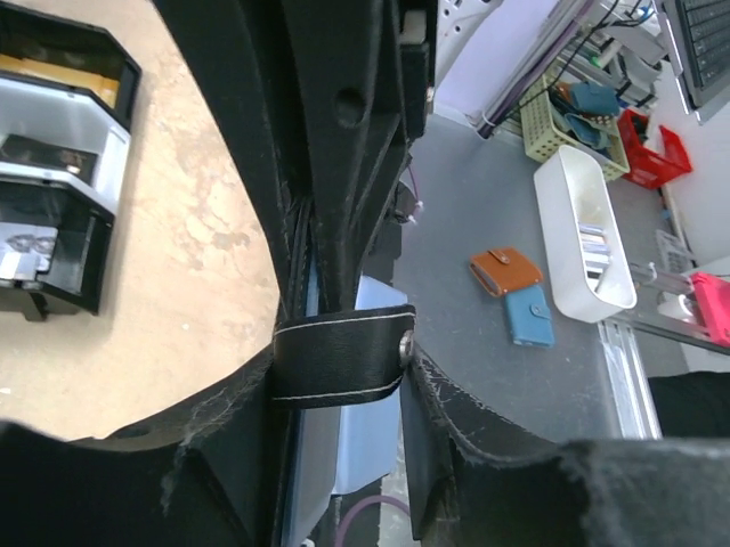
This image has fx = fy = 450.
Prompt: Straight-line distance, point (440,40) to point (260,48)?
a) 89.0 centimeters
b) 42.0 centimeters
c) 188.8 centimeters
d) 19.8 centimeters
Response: b) 42.0 centimeters

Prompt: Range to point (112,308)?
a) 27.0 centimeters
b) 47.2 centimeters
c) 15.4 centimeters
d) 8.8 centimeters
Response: b) 47.2 centimeters

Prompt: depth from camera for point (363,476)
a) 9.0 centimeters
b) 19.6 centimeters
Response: b) 19.6 centimeters

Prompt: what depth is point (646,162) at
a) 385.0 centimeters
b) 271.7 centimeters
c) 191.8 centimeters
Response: b) 271.7 centimeters

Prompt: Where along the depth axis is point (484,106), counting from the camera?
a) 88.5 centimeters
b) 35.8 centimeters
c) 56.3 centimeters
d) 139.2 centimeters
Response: a) 88.5 centimeters

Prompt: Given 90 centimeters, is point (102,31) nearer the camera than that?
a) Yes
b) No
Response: a) Yes

